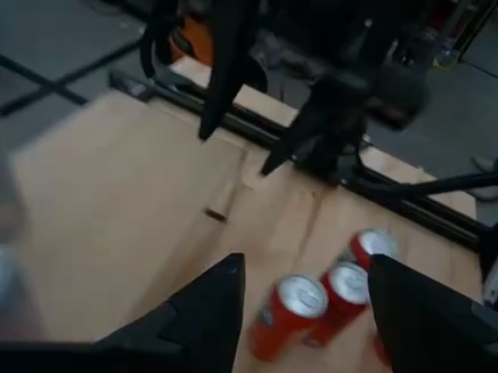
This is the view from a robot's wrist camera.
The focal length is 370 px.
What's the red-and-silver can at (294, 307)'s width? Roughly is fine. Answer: I'd estimate 0.05 meters.
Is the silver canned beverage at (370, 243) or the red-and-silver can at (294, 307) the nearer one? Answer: It's the red-and-silver can.
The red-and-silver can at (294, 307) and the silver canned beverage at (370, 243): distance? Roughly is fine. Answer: Straight line: 0.15 meters.
